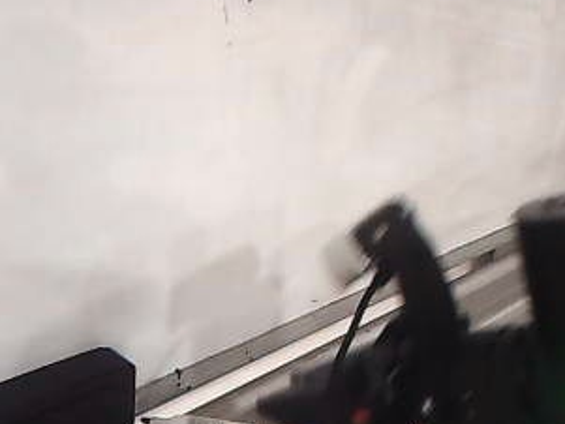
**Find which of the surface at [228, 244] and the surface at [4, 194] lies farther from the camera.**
Between the surface at [4, 194] and the surface at [228, 244], the one that lies farther from the camera is the surface at [228, 244].

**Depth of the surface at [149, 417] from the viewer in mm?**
The depth of the surface at [149, 417] is 512 millimetres.

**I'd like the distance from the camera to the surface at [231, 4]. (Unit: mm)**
From the look of it, the surface at [231, 4] is 472 millimetres from the camera.

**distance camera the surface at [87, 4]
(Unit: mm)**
The z-distance from the camera to the surface at [87, 4] is 405 millimetres.

